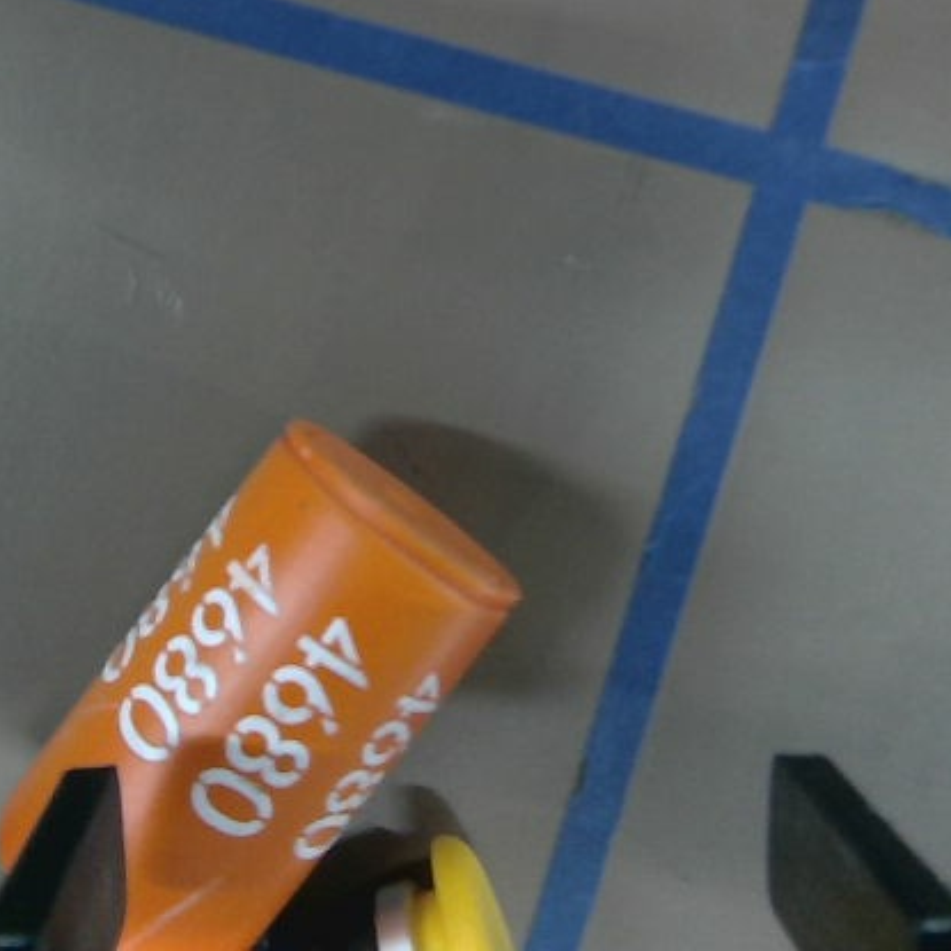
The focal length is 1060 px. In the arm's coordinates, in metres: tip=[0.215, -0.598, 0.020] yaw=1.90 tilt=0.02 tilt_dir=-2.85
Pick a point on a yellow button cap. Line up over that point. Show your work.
Yellow button cap: pixel (470, 910)
Where the gripper would land: (420, 695)
Gap right in the image ≈ 0.007 m
Gap up in the image ≈ -0.029 m
Image right, in the arm's axes = (cos(yaw), sin(yaw)) = (cos(1.90), sin(1.90)) = (-0.323, 0.946)
Image up, in the arm's axes = (-sin(yaw), cos(yaw)) = (-0.946, -0.323)
Move = gap right × image right + gap up × image up = 0.007 × (-0.323, 0.946) + (-0.029) × (-0.946, -0.323) = (0.025, 0.016) m
New position = tip + move = (0.215, -0.598) + (0.025, 0.016) = (0.240, -0.582) m
Length of the move = √(0.025² + 0.016²) = 0.030 m
Lined up to begin with (within 0.02 m)? 0.030 ≥ 0.02, so no
